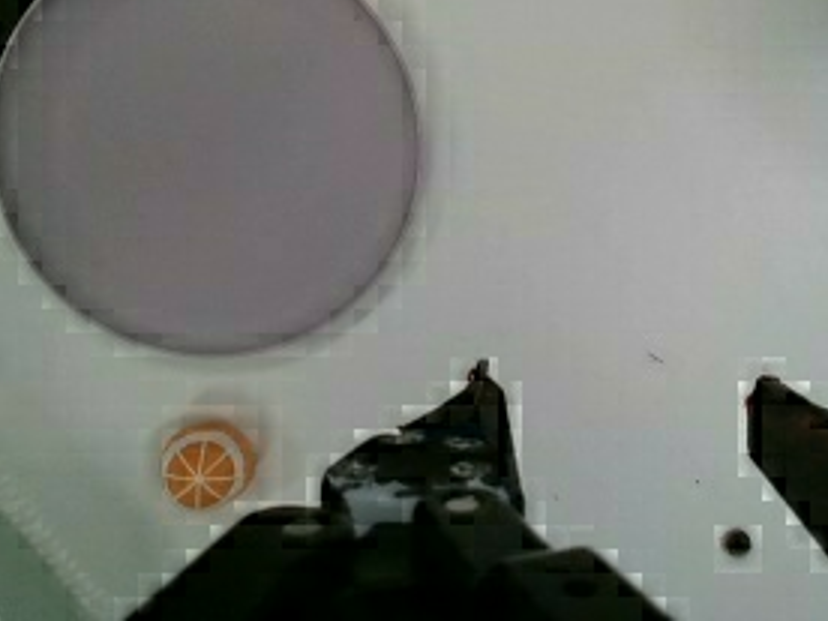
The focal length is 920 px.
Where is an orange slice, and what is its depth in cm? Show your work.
Location: (193, 481)
Opposite edges: (163, 465), (253, 465)
Size in the image = 253 - 163 = 90 px
True size ≈ 5.0 cm
Depth = focal length * true size / size in the image = 920 * 5.0 / 90 = 51.1 cm
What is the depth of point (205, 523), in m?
0.526
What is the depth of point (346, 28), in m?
0.514
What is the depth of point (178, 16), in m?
0.511
